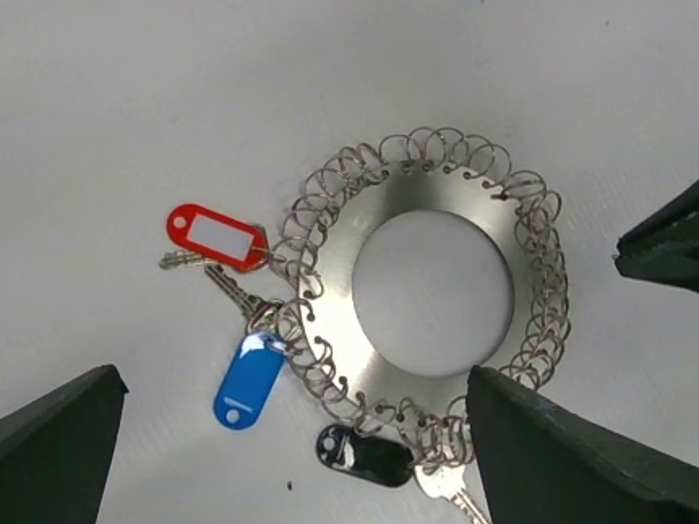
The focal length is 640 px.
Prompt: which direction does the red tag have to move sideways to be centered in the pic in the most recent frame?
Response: right

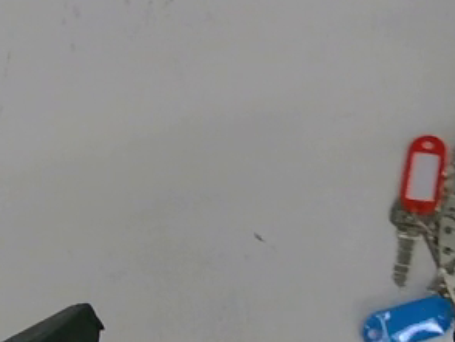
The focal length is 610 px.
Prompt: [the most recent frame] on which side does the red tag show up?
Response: right

